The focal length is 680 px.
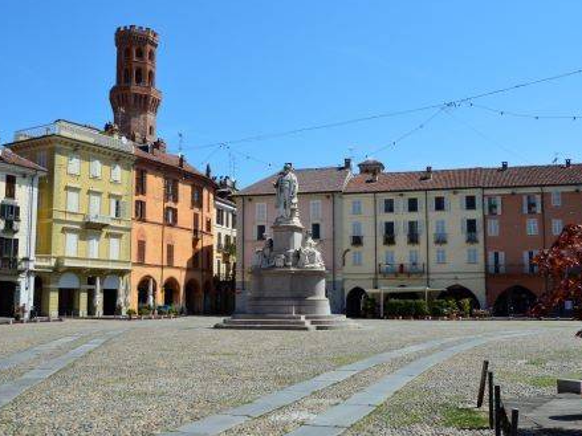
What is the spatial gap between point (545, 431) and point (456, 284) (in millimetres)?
53440

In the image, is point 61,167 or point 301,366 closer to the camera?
point 301,366

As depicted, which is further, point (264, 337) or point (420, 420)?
point (264, 337)

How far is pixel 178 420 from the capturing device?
9.17 m

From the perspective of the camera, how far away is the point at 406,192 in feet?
203

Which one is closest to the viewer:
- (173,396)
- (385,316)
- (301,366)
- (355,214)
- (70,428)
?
(70,428)

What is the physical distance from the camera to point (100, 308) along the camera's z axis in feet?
182

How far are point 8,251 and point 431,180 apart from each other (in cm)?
3633

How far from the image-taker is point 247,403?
417 inches

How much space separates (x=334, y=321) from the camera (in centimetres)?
3277

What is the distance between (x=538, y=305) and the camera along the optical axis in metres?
8.34

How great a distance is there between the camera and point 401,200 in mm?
62063

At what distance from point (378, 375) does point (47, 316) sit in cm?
4237

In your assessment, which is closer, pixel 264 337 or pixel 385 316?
pixel 264 337

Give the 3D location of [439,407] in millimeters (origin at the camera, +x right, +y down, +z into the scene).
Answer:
(2242, 2863, 10216)

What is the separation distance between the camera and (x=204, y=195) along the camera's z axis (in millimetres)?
70574

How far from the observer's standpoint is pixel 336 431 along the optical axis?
8.42 meters

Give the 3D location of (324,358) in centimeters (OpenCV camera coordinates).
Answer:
(86, 367, 1772)

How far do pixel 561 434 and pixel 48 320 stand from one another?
142 ft

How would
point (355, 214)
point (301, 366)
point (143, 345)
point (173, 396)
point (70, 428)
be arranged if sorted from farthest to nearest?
point (355, 214) → point (143, 345) → point (301, 366) → point (173, 396) → point (70, 428)

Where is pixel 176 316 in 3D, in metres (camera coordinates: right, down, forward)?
(-9.65, 8.31, 57.75)

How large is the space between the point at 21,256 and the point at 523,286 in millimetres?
40442

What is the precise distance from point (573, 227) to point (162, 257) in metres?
56.6
